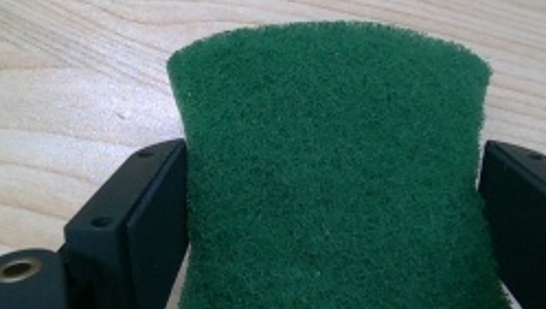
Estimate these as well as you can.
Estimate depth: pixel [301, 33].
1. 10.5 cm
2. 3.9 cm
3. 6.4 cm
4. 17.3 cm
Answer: 1
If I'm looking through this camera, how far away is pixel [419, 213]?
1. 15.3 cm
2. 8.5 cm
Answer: 2
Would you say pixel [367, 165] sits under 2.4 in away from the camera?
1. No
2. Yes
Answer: 1
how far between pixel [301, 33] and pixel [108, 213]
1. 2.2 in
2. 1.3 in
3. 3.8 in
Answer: 1
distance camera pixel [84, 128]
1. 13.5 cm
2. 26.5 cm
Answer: 1
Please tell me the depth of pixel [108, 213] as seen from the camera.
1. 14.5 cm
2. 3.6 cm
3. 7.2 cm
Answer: 3
